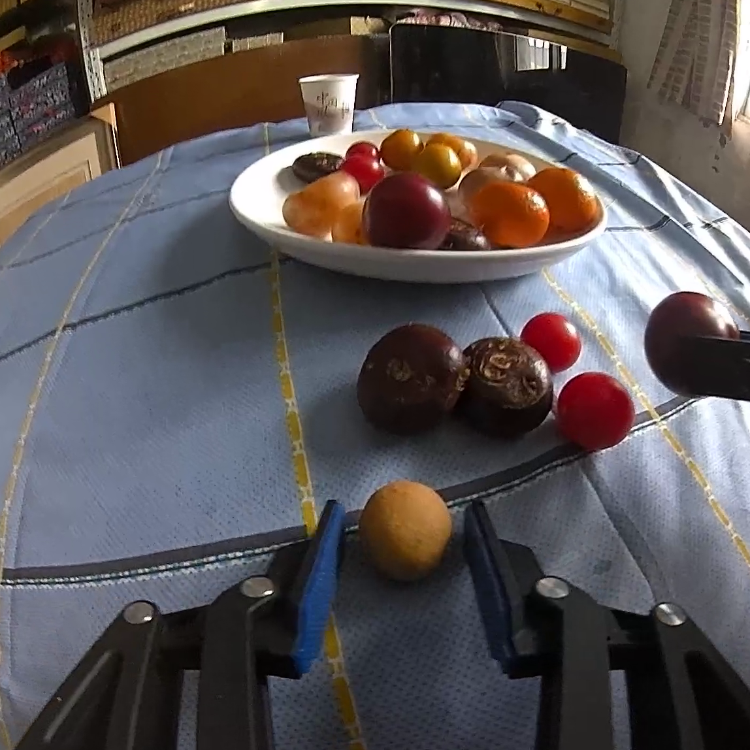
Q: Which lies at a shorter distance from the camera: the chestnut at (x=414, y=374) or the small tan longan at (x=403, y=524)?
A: small tan longan
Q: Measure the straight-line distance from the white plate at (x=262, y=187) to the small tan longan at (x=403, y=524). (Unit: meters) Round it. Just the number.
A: 0.26
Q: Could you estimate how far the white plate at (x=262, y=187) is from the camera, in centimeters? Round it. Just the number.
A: 24
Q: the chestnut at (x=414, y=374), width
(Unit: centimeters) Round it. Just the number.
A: 4
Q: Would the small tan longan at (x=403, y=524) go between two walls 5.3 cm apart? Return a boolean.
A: True
